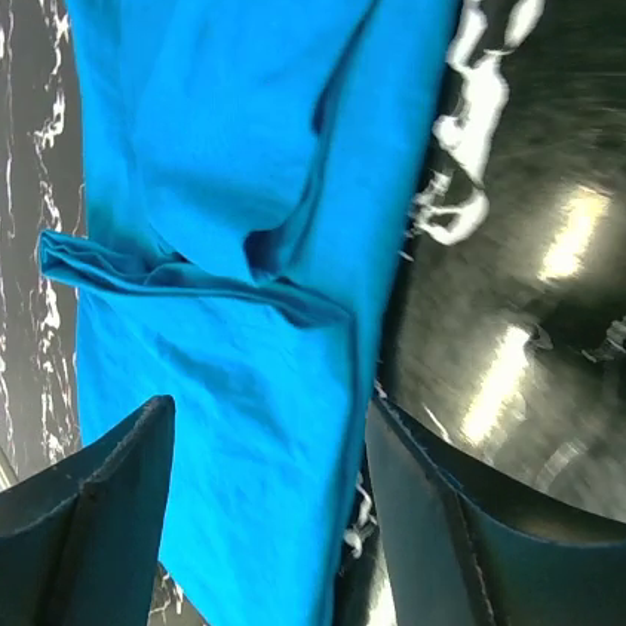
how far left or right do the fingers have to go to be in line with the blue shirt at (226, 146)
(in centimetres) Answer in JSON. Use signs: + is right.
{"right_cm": -1.7}
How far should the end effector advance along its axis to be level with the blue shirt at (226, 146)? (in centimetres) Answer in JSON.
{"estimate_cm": 12.0}
